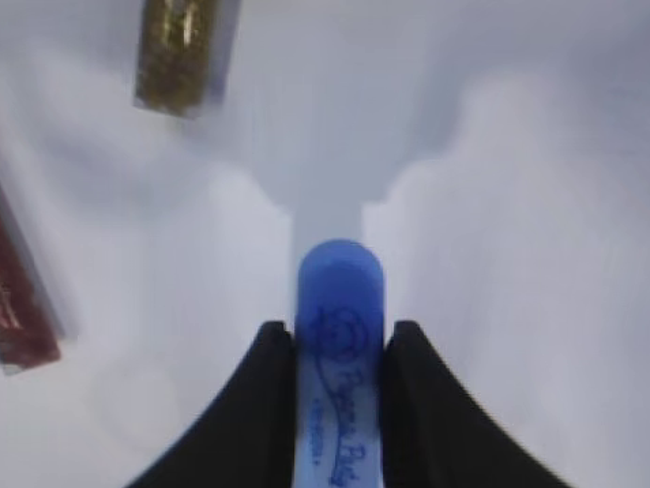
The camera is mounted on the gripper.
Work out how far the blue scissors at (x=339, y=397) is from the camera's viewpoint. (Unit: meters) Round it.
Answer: Maybe 0.11 m.
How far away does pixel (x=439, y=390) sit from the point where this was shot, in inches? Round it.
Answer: It's roughly 4 in from the lens.
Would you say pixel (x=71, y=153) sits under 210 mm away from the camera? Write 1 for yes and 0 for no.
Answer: 1
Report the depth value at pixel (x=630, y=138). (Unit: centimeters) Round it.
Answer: Pixel (x=630, y=138) sits about 15 cm away.
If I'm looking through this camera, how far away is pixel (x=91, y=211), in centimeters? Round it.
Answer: 17 cm or so.
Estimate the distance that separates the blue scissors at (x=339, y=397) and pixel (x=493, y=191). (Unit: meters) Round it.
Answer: Somewhere around 0.07 m.
